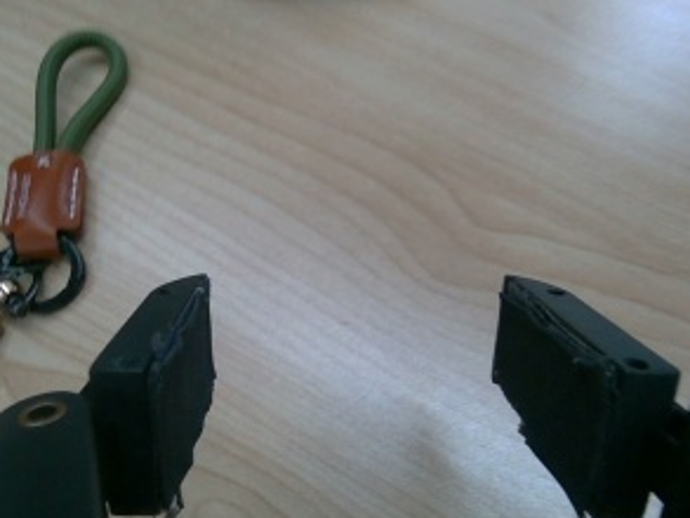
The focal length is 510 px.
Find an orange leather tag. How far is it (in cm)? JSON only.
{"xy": [45, 189], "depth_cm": 17.1}
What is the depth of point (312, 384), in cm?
15.2
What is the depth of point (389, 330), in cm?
15.8
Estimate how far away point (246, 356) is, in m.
0.157
